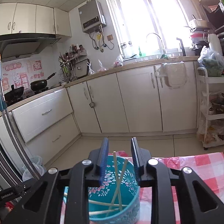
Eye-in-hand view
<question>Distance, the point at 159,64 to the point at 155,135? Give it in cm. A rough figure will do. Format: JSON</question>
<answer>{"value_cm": 72}</answer>
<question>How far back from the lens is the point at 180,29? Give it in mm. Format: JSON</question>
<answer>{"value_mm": 1002}</answer>
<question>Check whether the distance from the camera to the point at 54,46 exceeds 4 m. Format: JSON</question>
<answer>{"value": false}</answer>
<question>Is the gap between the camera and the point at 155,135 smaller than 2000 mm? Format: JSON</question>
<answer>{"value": true}</answer>
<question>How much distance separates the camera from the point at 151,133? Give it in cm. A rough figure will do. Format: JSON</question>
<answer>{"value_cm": 114}</answer>
